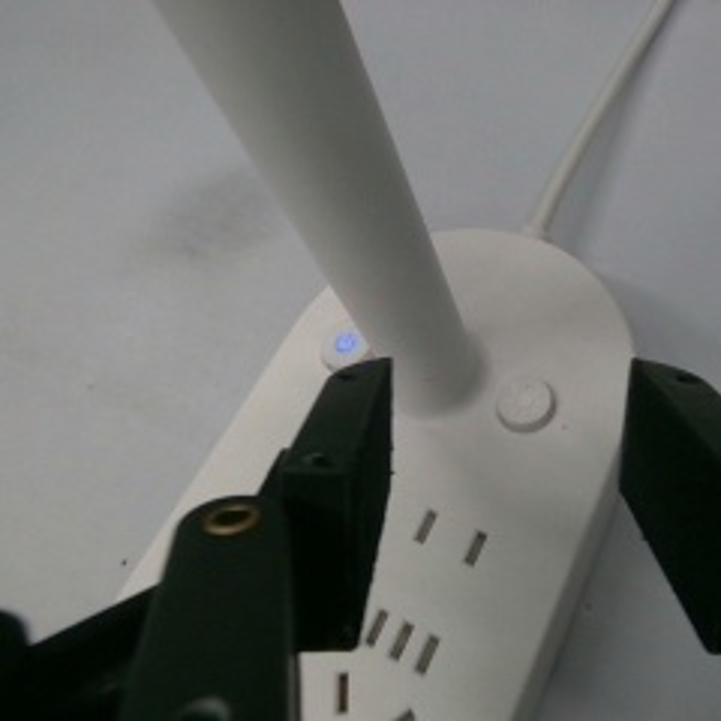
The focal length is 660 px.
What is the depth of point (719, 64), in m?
0.25
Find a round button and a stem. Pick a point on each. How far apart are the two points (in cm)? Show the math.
Round button: at (524, 404), depth ≈ 15.7 cm
Stem: at (334, 166), depth ≈ 10.0 cm
Offset in the image plane ≈ 5.4 cm
Depth offset = 15.7 - 10.0 = 5.7 cm
Total distance = sqrt(offset in the image plane^2 + depth offset^2) = sqrt(5.4^2 + 5.7^2) = 7.9 cm
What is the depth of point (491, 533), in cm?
14.5
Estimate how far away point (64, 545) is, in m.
0.21
